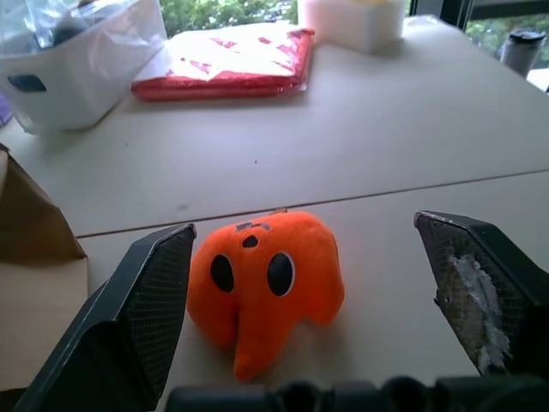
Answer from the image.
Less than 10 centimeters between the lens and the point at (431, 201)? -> No
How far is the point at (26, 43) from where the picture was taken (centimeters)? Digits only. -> 37.6
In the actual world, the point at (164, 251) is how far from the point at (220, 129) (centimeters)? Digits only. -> 31.7
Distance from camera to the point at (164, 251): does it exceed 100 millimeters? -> No
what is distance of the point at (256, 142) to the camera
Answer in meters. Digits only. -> 0.356
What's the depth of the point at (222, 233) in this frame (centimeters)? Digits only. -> 19.5
